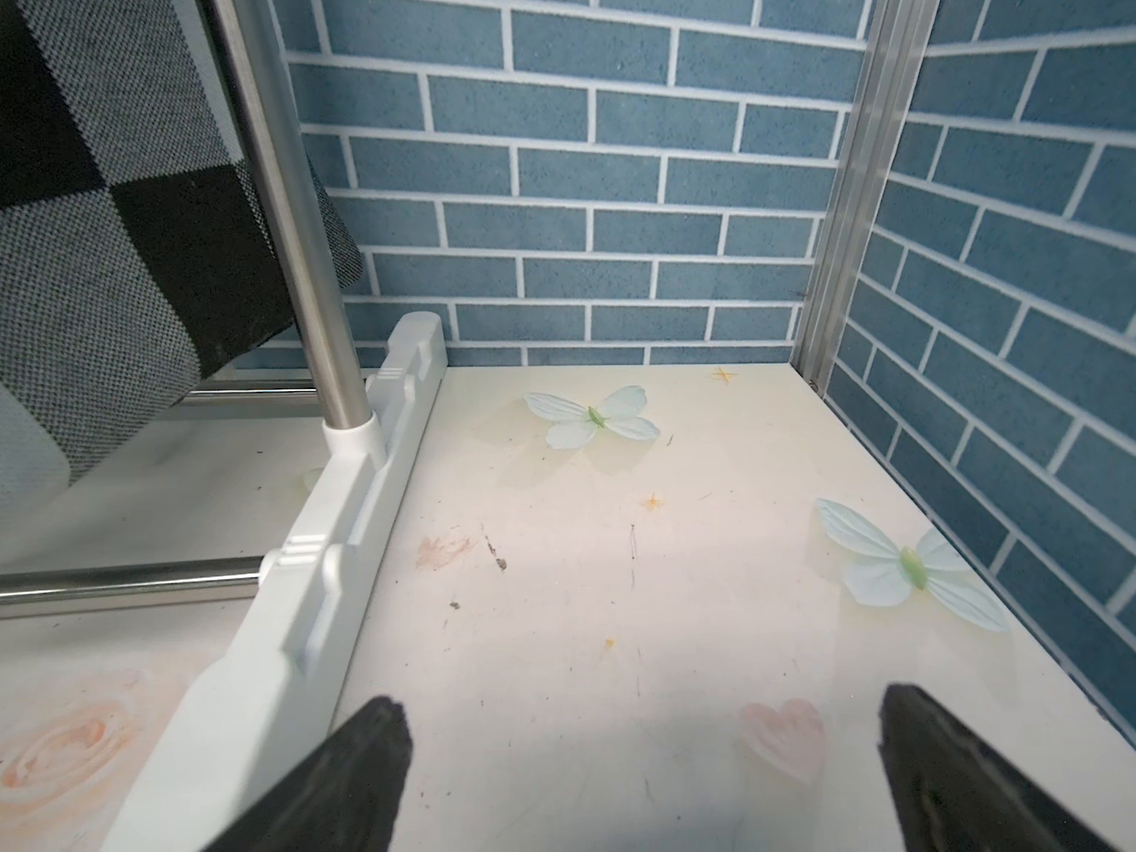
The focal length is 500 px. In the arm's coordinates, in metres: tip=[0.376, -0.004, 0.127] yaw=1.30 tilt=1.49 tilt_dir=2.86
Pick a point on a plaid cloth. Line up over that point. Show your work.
Plaid cloth: pixel (103, 272)
Spot straight below the gripper: below the image
Error right in the image ~ -0.216 m
Error up in the image ~ 0.143 m
Image right, in the arm's axes = (cos(yaw), sin(yaw)) = (cos(1.30), sin(1.30)) = (0.267, 0.964)
Image up, in the arm's axes = (-sin(yaw), cos(yaw)) = (-0.964, 0.267)
Move = error right * image right + error up * image up = -0.216 * (0.267, 0.964) + 0.143 * (-0.964, 0.267) = (-0.196, -0.170) m
New position = tip + move = (0.376, -0.004) + (-0.196, -0.170) = (0.180, -0.174) m
Length of the move = sqrt((-0.196)**2 + (-0.170)**2) = 0.259 m
Lined up already (within 0.02 m)? 0.259 >= 0.02, so no
